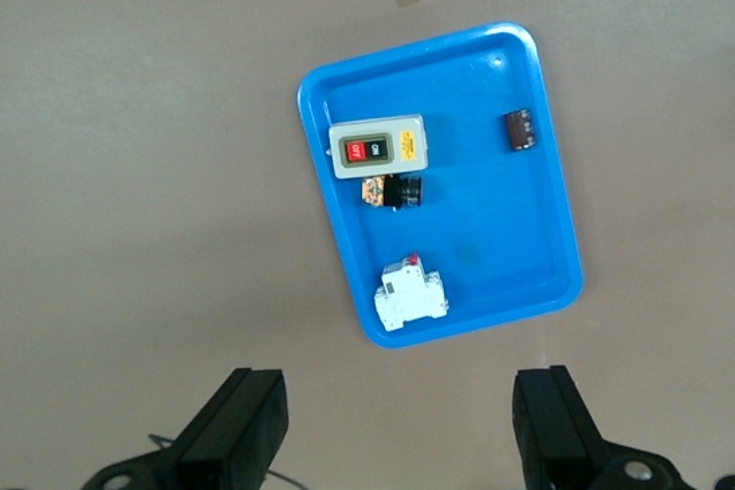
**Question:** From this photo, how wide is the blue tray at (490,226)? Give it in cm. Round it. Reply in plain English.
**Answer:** Width-wise, the blue tray at (490,226) comes in at 26 cm.

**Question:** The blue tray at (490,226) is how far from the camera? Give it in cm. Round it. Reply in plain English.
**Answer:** Along the camera's viewing axis, the blue tray at (490,226) is 62 cm out.

